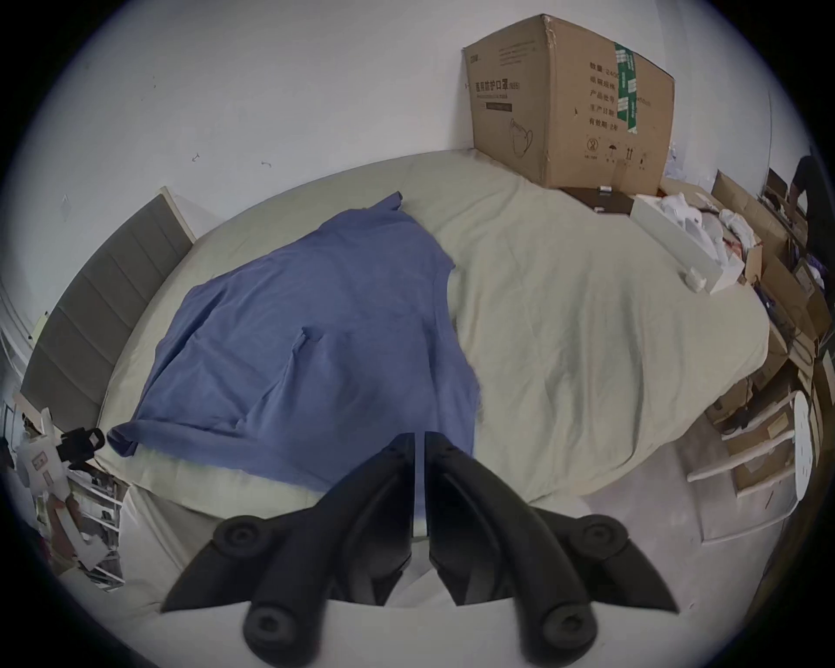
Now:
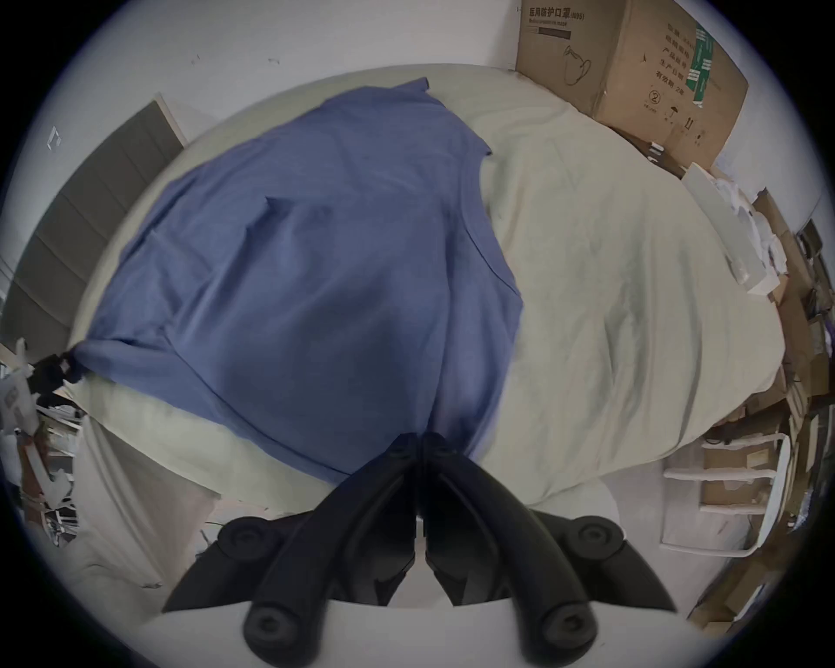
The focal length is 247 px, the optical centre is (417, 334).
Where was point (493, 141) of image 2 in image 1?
[456, 253]
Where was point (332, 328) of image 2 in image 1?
[365, 419]
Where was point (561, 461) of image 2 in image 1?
[521, 480]
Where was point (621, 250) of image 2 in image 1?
[560, 322]
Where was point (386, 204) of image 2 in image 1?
[386, 328]
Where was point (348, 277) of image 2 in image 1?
[370, 385]
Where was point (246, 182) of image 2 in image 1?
[274, 304]
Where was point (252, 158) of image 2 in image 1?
[272, 280]
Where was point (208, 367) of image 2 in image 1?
[277, 450]
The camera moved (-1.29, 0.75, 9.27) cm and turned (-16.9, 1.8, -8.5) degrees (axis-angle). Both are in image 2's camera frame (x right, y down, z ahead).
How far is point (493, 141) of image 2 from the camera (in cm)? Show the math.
Same point in image 1: (456, 253)
Lens distortion: too large to triangulate
Depth by eye ≈ 22.1 cm
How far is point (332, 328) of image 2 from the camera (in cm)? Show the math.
Same point in image 1: (365, 419)
Lens distortion: small
With the camera's turn undone = (365, 419) rotated by (16.9, -1.8, 8.5) degrees = (353, 335)
Disparity in x = 353 − 332 = 21 px
Pixels from centre = 353 − 417 = -64 px
Depth = (focal length × move right − pixels from centre × move ahead) / disparity = (247 × (-1.29) − (-64) × 9.27) / 21 = (-318.63 − (-593.28)) / 21 = 274.65 / 21 = 13.1 cm
